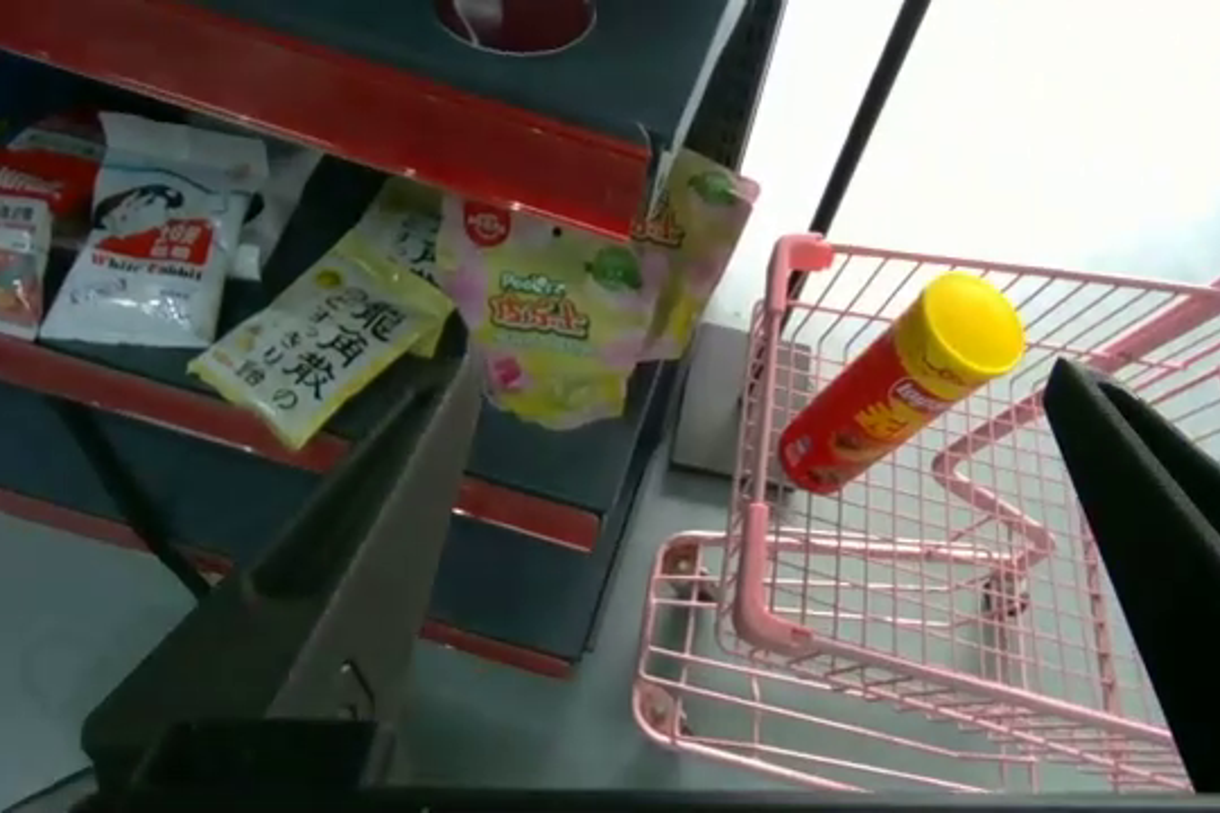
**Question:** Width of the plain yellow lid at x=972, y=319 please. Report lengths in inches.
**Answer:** Somewhere near 2.6in.

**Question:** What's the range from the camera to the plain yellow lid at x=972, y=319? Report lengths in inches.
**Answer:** 16.8in, roughly.

